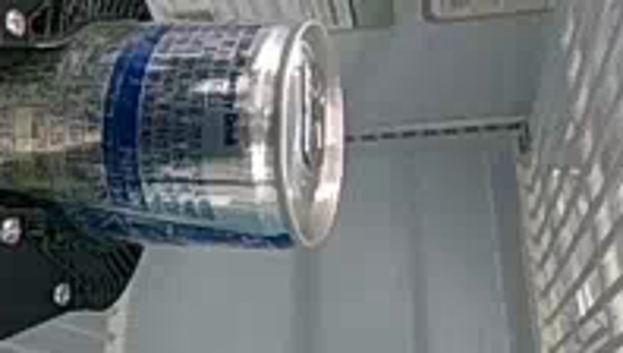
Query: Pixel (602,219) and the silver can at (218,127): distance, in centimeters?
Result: Just about 18.5 cm.
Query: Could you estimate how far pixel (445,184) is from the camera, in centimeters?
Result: 48.7 cm, roughly.
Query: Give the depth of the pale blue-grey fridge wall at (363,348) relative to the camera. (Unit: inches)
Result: Roughly 18.2 in.
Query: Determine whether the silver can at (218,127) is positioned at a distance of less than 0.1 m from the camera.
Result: Nope.
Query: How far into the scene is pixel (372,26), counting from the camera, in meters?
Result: It's roughly 0.350 m from the lens.
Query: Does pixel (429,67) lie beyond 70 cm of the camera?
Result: Nope.
